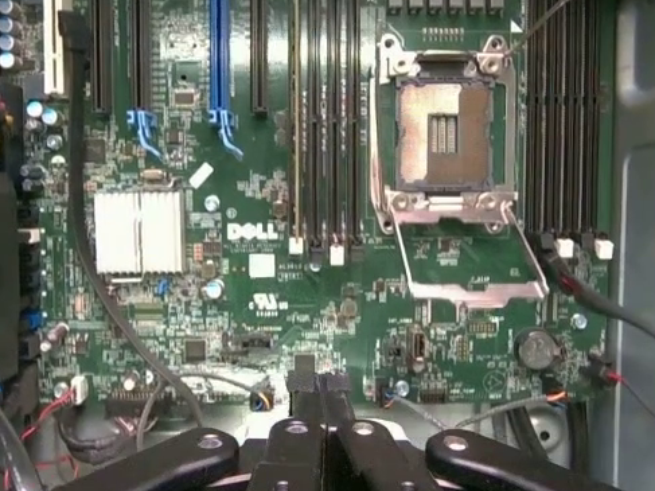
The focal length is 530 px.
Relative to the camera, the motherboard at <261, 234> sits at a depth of 28 cm.
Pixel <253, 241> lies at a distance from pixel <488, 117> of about 14 cm.
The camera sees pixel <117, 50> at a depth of 26 cm.
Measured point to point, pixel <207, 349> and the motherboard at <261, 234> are 7 cm apart.
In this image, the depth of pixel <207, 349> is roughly 28 cm.
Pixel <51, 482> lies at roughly 28 cm from the camera.
